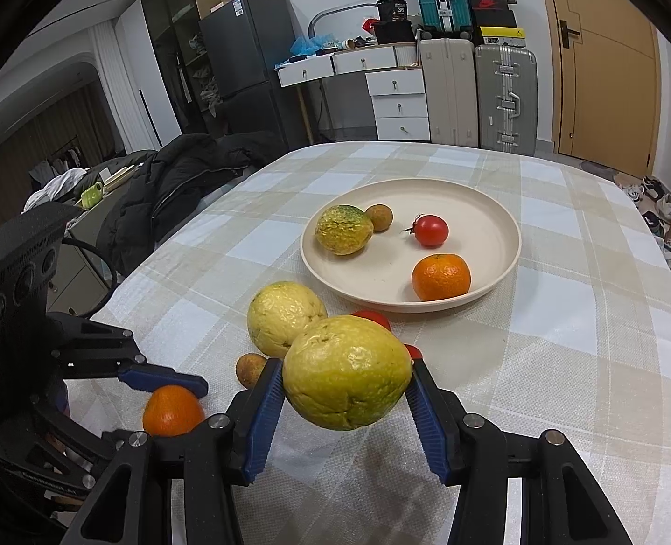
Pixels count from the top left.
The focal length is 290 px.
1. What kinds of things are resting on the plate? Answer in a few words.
A mottled yellow-green fruit, a small brown fruit, a tomato and an orange
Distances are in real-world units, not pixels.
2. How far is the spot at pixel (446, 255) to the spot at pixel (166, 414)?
Approx. 21.3 centimeters.
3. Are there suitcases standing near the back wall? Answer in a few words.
Yes, there are suitcases there.
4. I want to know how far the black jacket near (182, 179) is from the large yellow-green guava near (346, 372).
Approx. 84.0 centimeters.
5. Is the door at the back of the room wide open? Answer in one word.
No
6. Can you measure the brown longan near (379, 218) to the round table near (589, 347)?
Approx. 23.3 centimeters.
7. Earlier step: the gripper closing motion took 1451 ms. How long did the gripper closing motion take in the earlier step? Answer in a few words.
1451 ms
